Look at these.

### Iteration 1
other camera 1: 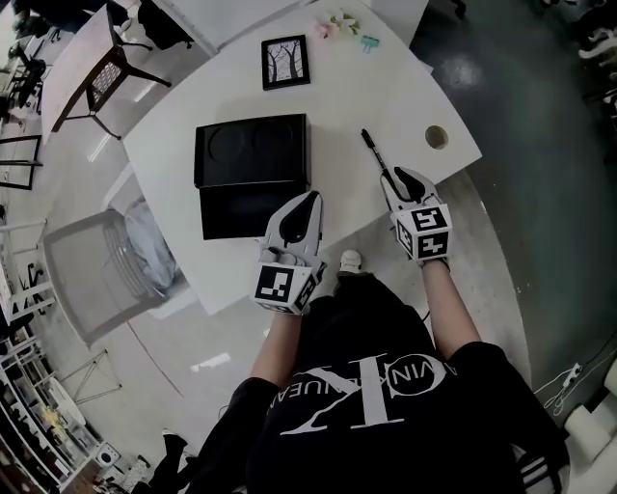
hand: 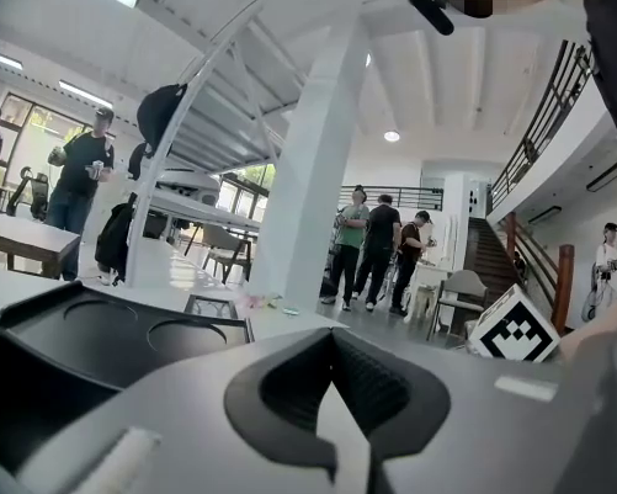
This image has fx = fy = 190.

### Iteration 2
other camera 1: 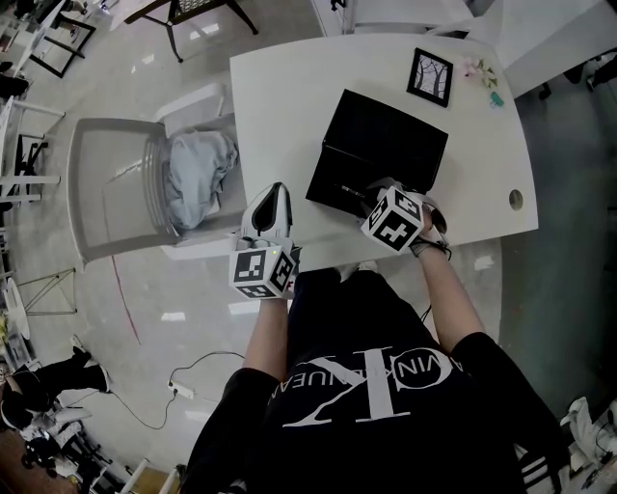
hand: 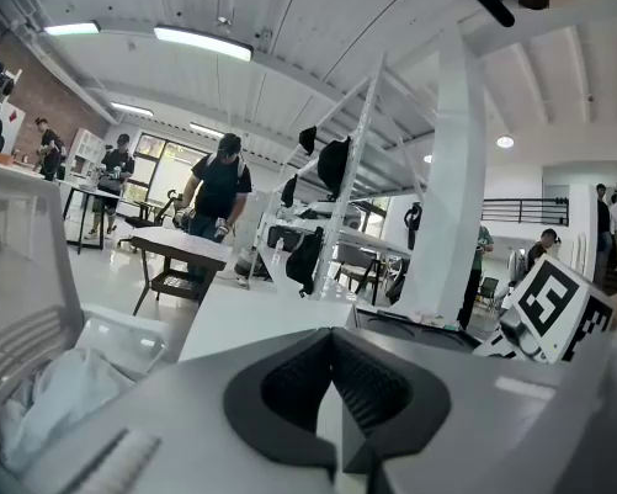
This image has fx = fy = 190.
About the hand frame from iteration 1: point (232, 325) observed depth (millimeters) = 237
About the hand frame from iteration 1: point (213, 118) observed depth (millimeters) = 722
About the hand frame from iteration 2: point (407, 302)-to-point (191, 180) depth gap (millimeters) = 854
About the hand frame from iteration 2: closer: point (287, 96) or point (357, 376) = point (357, 376)
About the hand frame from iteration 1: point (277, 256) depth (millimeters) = 709
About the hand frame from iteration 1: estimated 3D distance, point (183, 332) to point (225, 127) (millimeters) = 947
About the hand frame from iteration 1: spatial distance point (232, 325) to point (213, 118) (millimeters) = 918
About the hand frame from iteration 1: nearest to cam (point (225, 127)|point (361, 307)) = point (225, 127)
